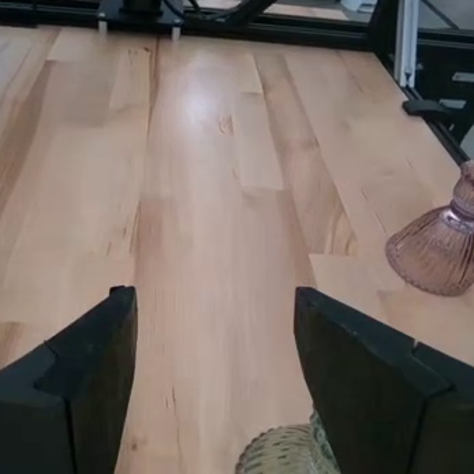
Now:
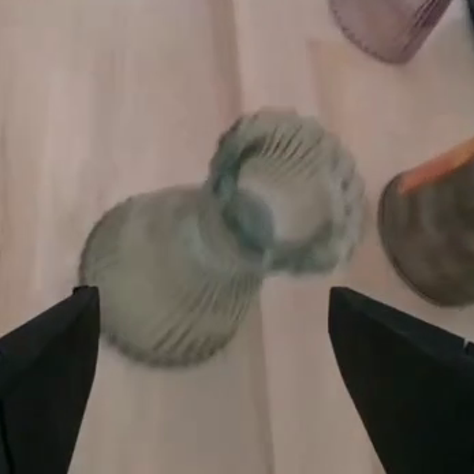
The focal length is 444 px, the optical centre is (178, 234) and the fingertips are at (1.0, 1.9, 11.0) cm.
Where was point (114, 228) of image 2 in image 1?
[255, 460]
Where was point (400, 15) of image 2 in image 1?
[449, 257]
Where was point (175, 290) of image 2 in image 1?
out of view
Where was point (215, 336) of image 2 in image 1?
out of view
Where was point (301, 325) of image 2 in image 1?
out of view
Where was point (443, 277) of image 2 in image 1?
out of view
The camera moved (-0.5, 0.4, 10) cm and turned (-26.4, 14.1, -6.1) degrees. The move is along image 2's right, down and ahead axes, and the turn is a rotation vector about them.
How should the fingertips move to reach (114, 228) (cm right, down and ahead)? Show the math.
In image 1: (255, 460)
Lens distortion: small, but the parallax is too slight for a reliable depth
Depth: about 16.0 cm
Right of the camera = (x - centre x) * depth / focal length = (114 - 178) * 16.0 / 444 = -2.3 cm
Down from the camera = (y - centre y) * depth / focal length = (228 - 234) * 16.0 / 444 = -0.2 cm
From the fingertips = (right, down, depth) - fingertips = (-2.3, -0.2, 16.0) - (1.0, 1.9, 11.0) = (-3.3, -2.1, 5.0) cm
If I closed now, would that point be between the fingertips? no
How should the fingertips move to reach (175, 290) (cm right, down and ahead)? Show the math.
In image 1: out of view, so can't triangulate
Depth: about 14.0 cm
Right of the camera = (x - centre x) * depth / focal length = (175 - 178) * 14.0 / 444 = -0.1 cm
Down from the camera = (y - centre y) * depth / focal length = (290 - 234) * 14.0 / 444 = 1.8 cm
From the fingertips = (right, down, depth) - fingertips = (-0.1, 1.8, 14.0) - (1.0, 1.9, 11.0) = (-1.1, -0.1, 3.0) cm
If I closed now, would that point be between the fingertips? no
